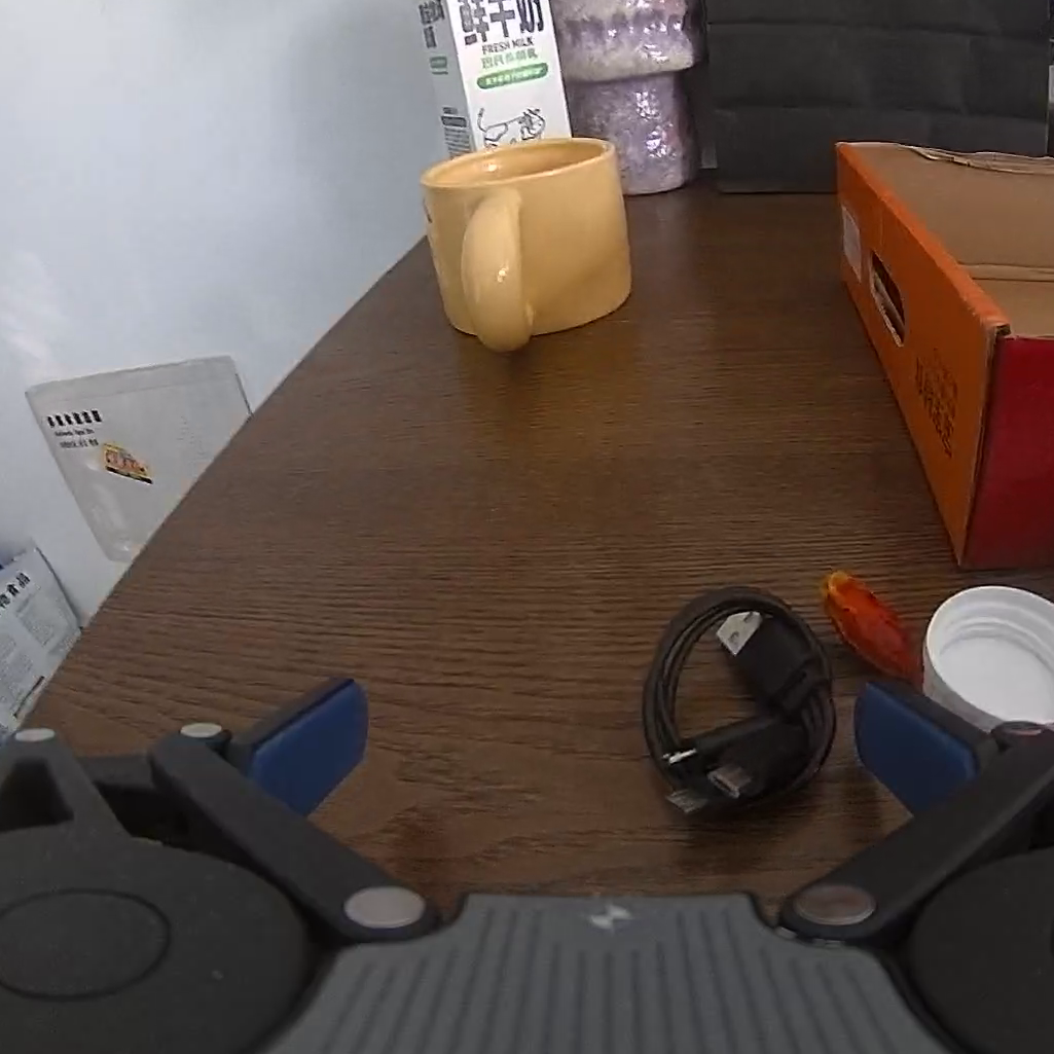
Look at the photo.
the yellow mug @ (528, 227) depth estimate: 0.311 metres
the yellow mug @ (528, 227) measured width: 0.091 metres
